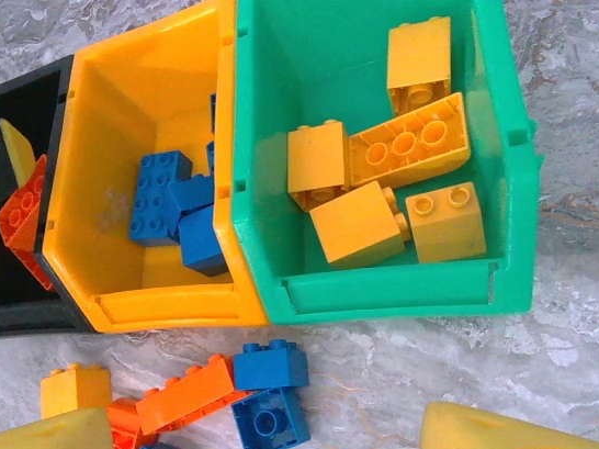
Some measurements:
**For the fingers to point straight at the yellow-orange bin at (145, 88), how much horizontal and vertical travel is needed?**
left: 8.1 centimeters, up: 5.6 centimeters

**would 40 centimeters of forward travel leave the gripper short of the yellow-orange bin at (145, 88)
(Y/N)**
N

